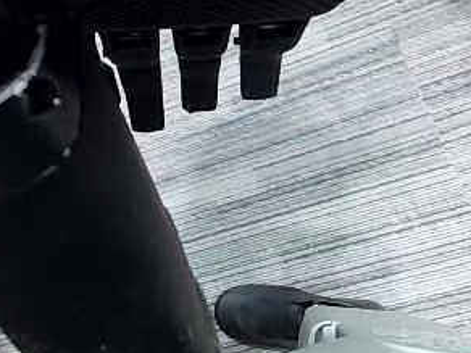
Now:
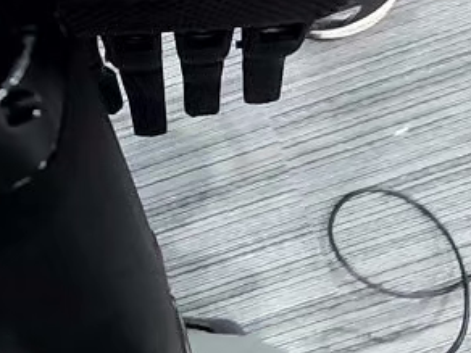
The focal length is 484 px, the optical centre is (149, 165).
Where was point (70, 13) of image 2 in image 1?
on the gripper
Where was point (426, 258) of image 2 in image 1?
out of view
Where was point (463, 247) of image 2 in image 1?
out of view
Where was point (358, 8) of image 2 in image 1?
out of view
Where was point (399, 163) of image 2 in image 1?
out of view
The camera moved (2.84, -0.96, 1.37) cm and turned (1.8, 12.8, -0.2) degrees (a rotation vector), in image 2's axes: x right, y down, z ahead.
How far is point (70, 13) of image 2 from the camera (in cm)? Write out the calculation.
Match in image 1: it moves with the camera, so can't triangulate
Estimated depth ≈ 6.3 cm
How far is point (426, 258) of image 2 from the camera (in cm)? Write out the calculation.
Match in image 1: out of view, so can't triangulate
Estimated depth ≈ 53.3 cm
